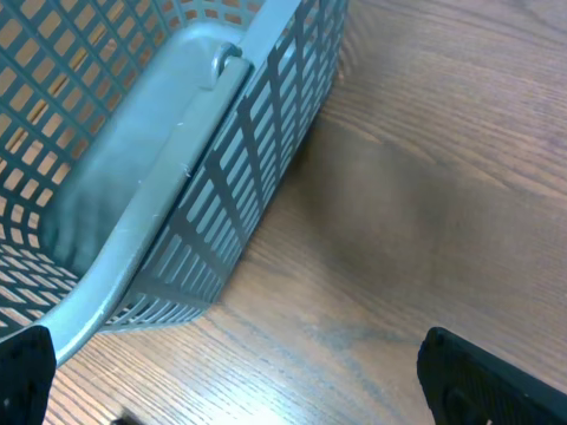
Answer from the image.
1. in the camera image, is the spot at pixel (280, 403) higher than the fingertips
No.
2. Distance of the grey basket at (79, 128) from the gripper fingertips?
41.1 centimeters.
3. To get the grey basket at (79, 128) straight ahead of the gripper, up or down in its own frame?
Down.
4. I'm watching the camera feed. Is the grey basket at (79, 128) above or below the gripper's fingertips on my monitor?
Above.
